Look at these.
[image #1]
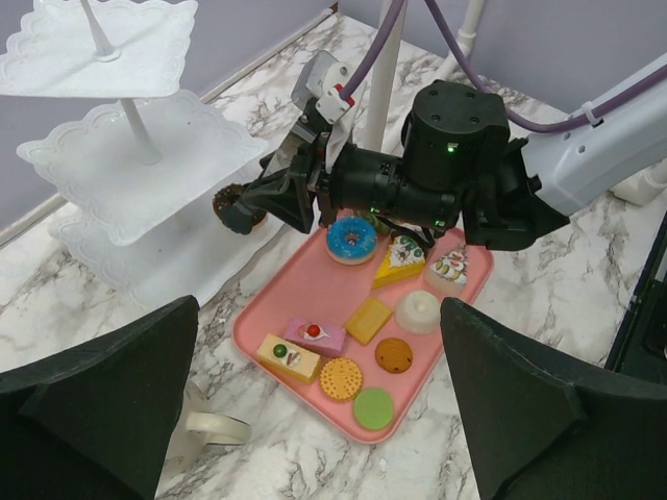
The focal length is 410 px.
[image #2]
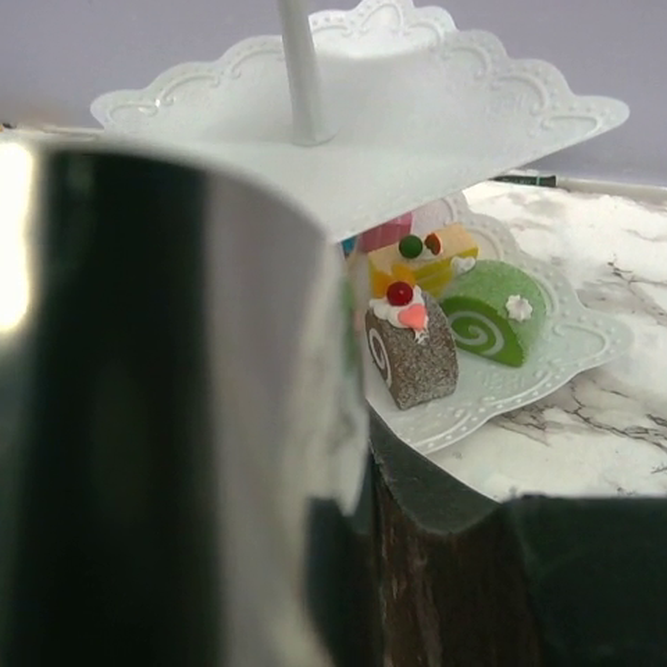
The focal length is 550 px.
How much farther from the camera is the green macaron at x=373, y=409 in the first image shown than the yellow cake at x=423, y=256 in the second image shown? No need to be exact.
110 mm
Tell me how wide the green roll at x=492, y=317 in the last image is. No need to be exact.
about 55 mm
